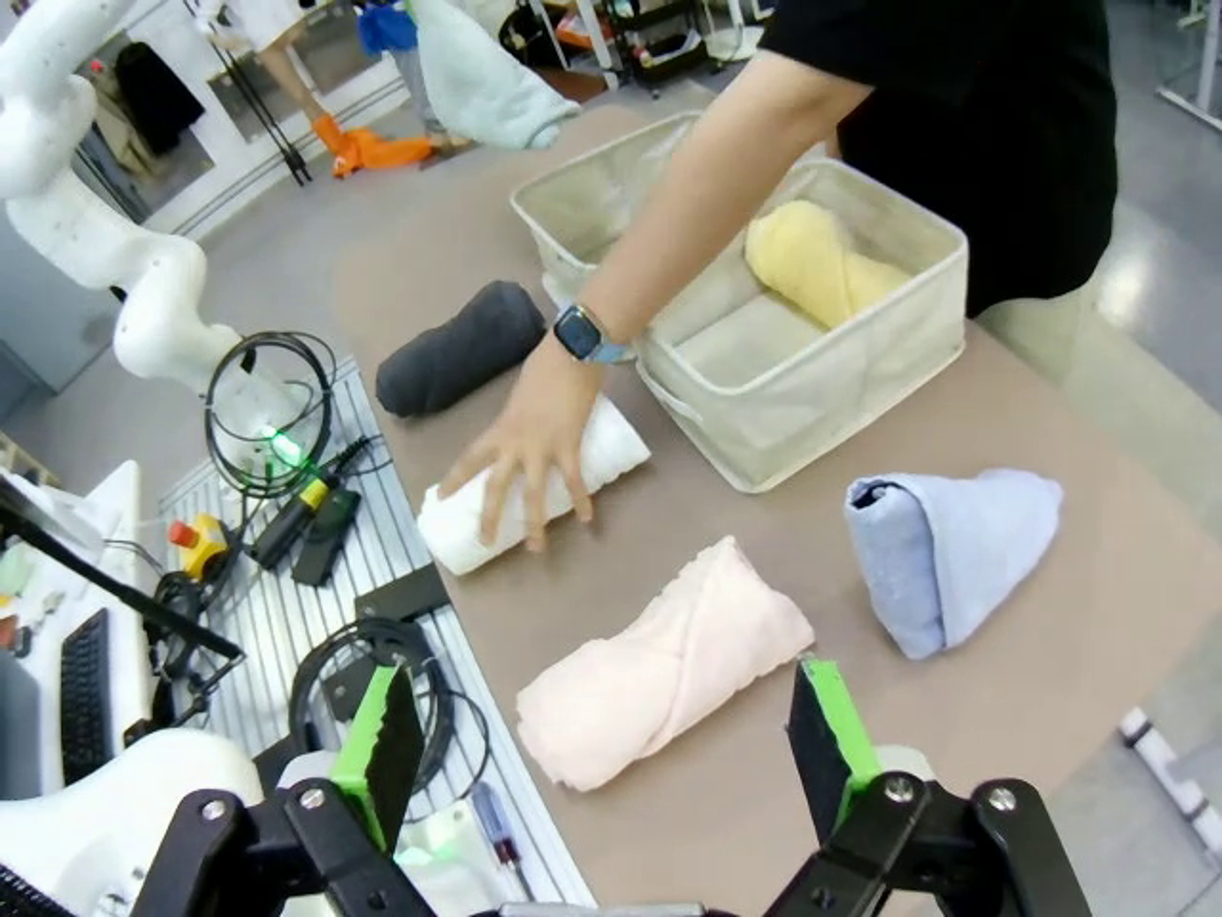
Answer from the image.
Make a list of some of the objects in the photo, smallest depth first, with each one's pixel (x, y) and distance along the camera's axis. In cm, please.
- blue folded towel: [936, 554], 39.4 cm
- pink rolled towel: [716, 627], 47.6 cm
- beige fabric basket: [758, 390], 51.0 cm
- smartwatch: [575, 327], 55.2 cm
- yellow rolled towel: [799, 251], 64.8 cm
- screwdriver: [487, 807], 65.8 cm
- black rolled towel: [501, 325], 76.1 cm
- black keyboard: [84, 686], 83.9 cm

